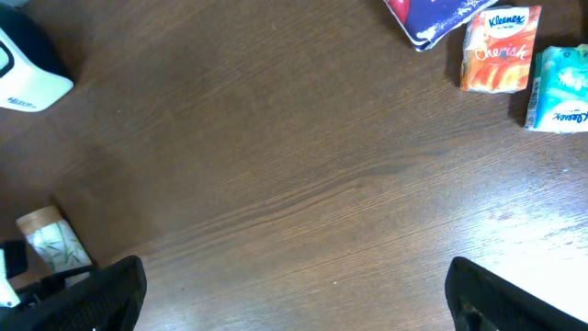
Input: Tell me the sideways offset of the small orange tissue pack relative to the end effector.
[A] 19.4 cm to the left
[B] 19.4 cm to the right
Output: [B] 19.4 cm to the right
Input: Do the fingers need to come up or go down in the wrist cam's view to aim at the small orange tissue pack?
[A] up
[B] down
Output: [A] up
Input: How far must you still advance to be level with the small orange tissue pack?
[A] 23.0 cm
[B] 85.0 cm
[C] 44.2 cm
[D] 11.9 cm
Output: [A] 23.0 cm
